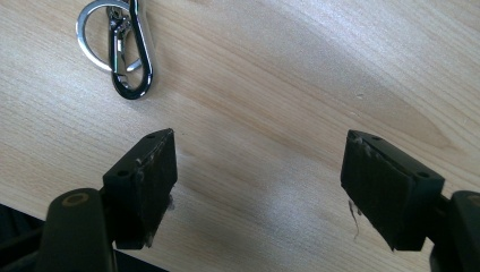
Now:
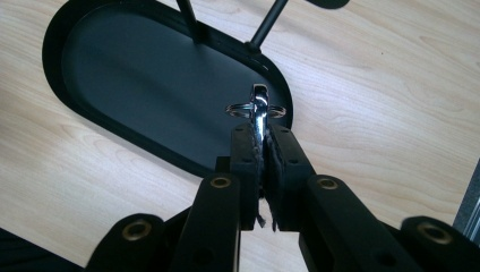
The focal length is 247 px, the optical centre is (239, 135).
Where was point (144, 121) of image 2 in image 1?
out of view
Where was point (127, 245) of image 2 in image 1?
on the gripper
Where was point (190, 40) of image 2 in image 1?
out of view
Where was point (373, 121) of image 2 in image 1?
out of view
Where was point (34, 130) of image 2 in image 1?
out of view
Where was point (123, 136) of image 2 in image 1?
out of view
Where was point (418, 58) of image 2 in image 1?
out of view
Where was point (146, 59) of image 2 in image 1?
out of view
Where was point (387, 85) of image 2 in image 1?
out of view
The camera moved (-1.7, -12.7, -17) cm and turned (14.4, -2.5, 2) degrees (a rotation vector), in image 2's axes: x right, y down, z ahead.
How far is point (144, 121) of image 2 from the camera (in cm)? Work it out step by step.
Match in image 1: out of view, so can't triangulate
Estimated depth ≈ 29.7 cm
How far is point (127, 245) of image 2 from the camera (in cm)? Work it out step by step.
Match in image 1: it moves with the camera, so can't triangulate
Estimated depth ≈ 5.3 cm
